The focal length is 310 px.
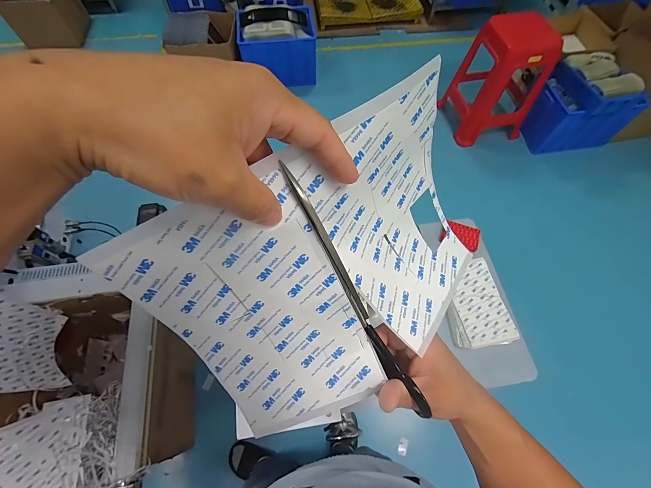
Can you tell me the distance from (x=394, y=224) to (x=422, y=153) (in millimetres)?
66

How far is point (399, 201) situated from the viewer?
275 millimetres

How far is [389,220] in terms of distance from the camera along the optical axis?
0.274 m

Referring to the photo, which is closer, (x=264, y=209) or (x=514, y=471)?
(x=264, y=209)

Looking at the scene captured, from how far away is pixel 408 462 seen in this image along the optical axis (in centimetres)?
118.6

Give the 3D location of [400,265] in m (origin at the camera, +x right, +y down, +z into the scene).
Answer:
(0.070, 0.020, 0.288)

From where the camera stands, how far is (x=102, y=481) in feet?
2.465

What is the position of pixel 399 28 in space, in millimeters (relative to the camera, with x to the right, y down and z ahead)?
(550, -1617, 2334)

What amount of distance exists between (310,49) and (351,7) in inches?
29.58

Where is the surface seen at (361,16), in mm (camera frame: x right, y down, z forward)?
(268, -1690, 2320)

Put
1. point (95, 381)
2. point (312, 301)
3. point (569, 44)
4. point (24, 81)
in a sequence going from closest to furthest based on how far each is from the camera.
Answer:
point (24, 81)
point (312, 301)
point (95, 381)
point (569, 44)

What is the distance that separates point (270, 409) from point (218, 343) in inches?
3.12

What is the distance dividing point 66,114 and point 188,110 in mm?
40

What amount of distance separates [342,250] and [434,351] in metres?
0.129

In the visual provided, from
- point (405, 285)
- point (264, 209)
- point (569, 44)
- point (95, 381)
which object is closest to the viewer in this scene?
point (264, 209)

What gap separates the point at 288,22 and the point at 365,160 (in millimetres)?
2117

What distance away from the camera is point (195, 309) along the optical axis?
23.0 cm

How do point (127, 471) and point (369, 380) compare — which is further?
point (127, 471)

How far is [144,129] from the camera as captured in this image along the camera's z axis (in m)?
0.119

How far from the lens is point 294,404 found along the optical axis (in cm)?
27.3

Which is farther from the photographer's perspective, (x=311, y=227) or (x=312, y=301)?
(x=312, y=301)

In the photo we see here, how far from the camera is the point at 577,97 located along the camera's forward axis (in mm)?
1531

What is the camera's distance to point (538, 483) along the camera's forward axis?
29.9 cm
